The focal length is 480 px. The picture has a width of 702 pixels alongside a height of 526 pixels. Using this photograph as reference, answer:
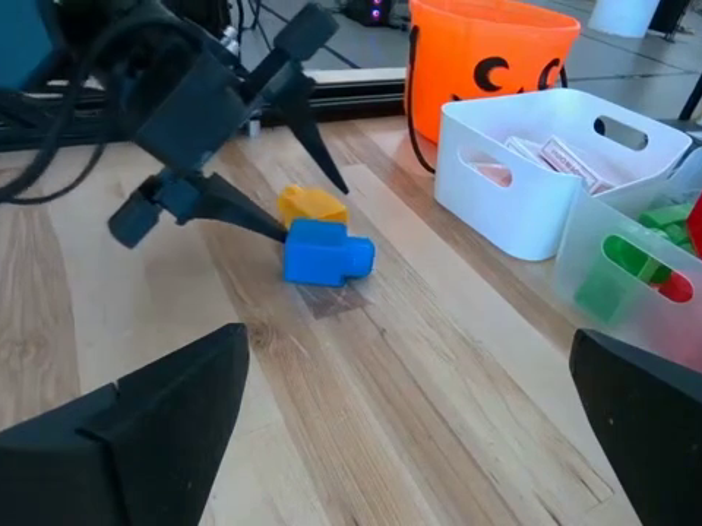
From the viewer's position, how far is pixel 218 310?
0.975 ft

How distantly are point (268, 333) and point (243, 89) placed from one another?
145 millimetres

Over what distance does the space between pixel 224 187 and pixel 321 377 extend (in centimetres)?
13.9

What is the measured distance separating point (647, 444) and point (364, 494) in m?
0.16

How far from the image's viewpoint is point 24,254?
1.050ft

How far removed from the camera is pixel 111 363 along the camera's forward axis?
0.26 m

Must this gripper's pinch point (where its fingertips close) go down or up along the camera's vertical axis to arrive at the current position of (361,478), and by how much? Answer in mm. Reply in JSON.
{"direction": "down", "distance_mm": 81}

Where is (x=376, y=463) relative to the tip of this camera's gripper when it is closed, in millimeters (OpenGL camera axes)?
(-2, -77, -118)

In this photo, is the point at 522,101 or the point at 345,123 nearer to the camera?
the point at 522,101

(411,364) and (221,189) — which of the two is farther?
(221,189)

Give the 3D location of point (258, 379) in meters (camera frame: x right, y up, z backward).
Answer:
(-0.050, -0.063, -0.260)

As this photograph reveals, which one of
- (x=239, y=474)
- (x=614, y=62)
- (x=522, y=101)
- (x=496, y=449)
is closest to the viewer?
(x=239, y=474)

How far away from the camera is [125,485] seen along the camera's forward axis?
0.208 ft

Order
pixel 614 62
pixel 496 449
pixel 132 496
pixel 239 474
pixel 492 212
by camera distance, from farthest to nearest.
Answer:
pixel 614 62
pixel 492 212
pixel 496 449
pixel 239 474
pixel 132 496

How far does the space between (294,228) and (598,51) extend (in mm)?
5123

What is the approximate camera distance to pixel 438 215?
16.33 inches

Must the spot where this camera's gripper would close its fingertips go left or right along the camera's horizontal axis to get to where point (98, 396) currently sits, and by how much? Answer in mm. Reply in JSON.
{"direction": "left", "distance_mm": 52}

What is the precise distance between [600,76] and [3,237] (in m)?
4.34

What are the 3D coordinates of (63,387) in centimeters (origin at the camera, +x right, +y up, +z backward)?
(-14.5, -6.3, -24.4)

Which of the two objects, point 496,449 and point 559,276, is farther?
point 559,276

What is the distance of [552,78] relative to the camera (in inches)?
18.57

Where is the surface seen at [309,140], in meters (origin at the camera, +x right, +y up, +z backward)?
(-0.026, 0.077, -0.301)

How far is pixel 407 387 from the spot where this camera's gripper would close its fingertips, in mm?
164

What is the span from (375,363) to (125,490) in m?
0.22

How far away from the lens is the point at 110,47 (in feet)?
0.76

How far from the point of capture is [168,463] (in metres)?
0.07

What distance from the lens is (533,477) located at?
0.23 m
